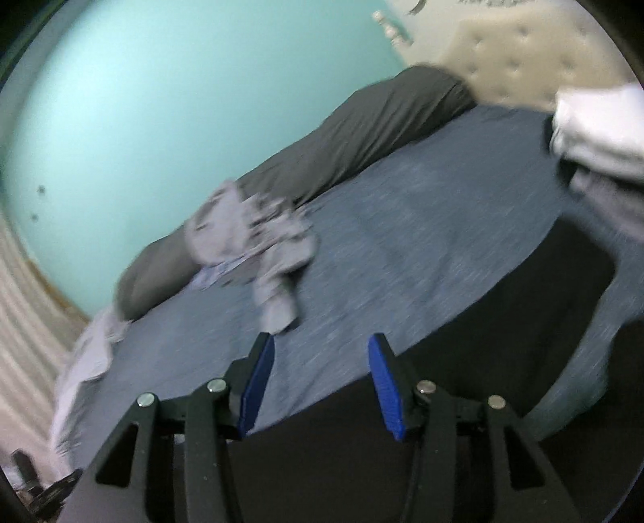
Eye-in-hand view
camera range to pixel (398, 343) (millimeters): 256
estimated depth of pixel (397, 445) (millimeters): 165
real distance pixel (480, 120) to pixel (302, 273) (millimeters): 671
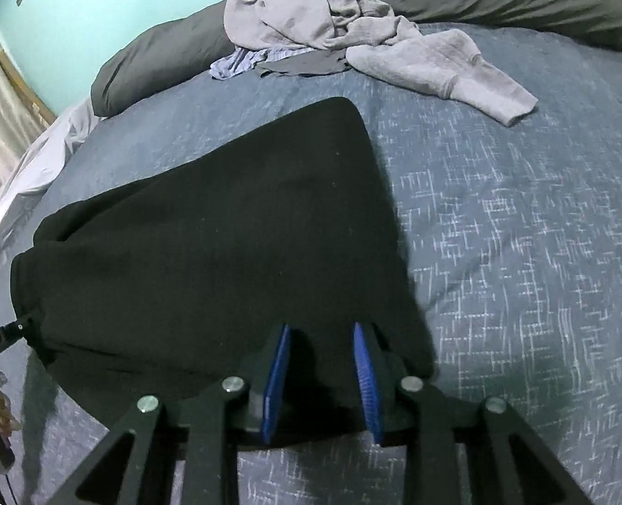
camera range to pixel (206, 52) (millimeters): 533
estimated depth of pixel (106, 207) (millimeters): 247
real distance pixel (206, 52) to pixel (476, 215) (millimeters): 698
